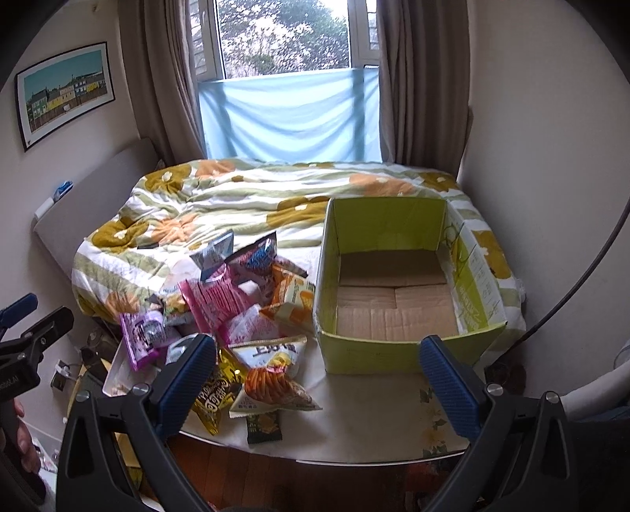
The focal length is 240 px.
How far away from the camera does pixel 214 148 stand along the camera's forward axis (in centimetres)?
155.4

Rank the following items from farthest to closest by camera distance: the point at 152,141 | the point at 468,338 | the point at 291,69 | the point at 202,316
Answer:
the point at 152,141 → the point at 291,69 → the point at 202,316 → the point at 468,338

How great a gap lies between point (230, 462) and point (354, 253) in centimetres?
101.1

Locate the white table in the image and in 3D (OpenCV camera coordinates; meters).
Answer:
(374, 418), at (0.083, 0.212, 0.290)

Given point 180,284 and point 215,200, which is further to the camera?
point 215,200

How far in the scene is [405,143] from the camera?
128.0 cm

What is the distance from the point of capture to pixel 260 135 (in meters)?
1.49

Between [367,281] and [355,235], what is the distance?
105mm

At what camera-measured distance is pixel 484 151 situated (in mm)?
954

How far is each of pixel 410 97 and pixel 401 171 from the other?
46.7cm

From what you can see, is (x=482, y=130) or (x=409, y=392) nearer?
(x=409, y=392)

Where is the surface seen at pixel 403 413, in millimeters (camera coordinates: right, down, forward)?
(126, 209, 288)

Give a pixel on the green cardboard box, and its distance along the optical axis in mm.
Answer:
(398, 355), 268 mm

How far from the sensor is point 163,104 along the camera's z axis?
1.08m

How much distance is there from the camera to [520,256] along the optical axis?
745 millimetres

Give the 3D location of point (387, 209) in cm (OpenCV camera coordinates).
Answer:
(14.7, -12.2, 47.3)

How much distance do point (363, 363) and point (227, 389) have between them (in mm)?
198

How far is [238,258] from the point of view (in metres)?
0.44

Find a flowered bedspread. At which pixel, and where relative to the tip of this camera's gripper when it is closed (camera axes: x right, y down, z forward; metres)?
[236,197], offset (-0.384, -0.381, 0.963)

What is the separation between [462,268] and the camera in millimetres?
379
